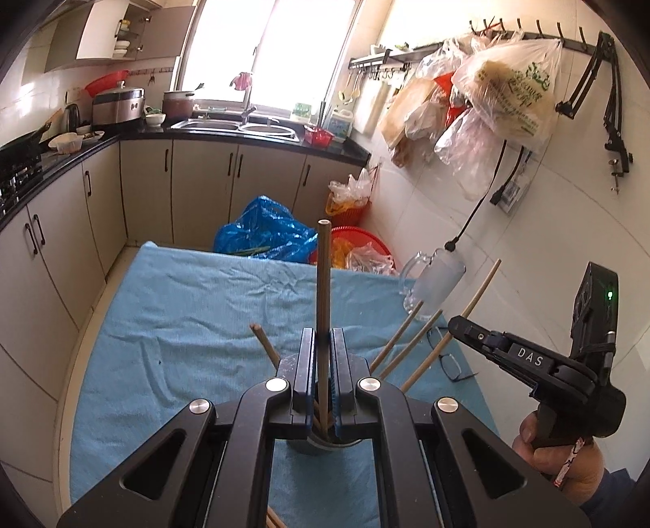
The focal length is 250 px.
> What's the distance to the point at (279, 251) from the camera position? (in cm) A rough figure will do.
69 cm
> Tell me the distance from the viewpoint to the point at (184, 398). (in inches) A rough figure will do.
10 in
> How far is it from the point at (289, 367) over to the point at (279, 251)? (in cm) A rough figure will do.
61 cm
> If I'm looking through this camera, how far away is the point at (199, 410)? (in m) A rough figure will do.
0.06 m
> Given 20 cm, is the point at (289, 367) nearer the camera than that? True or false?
True
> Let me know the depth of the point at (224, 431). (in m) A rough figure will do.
0.06 m
